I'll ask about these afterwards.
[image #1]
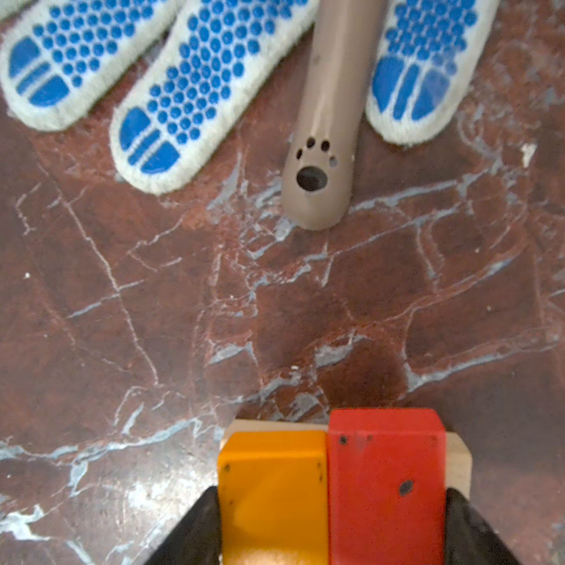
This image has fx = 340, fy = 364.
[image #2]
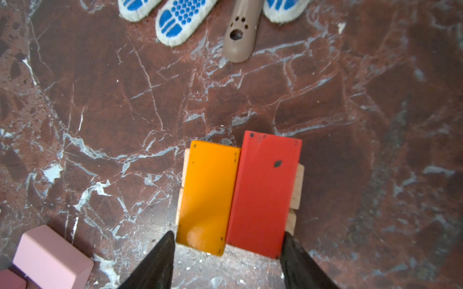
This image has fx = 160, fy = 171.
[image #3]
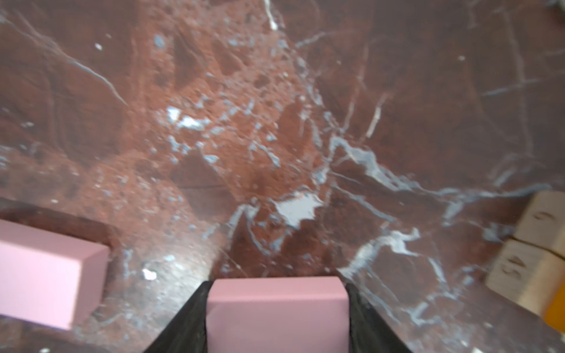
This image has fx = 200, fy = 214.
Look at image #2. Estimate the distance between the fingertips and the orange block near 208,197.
25 mm.

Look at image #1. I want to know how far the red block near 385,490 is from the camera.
85 mm.

